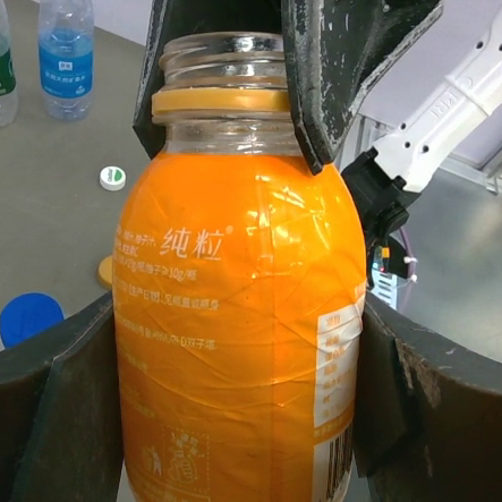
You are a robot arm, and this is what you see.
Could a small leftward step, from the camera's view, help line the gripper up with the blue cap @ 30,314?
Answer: yes
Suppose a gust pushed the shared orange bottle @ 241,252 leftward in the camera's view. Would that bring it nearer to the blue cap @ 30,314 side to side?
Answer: yes
